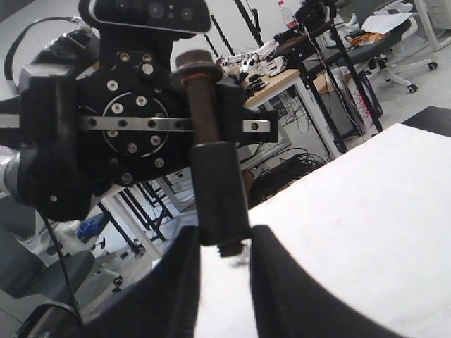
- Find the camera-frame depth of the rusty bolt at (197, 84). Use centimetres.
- 12.9 cm
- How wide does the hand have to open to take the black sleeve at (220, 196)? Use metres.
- 0.016 m
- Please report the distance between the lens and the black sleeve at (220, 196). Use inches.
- 4.5 in
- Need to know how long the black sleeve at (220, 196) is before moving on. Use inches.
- 1.3 in
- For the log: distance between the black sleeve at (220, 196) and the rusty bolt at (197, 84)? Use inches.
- 1.7 in
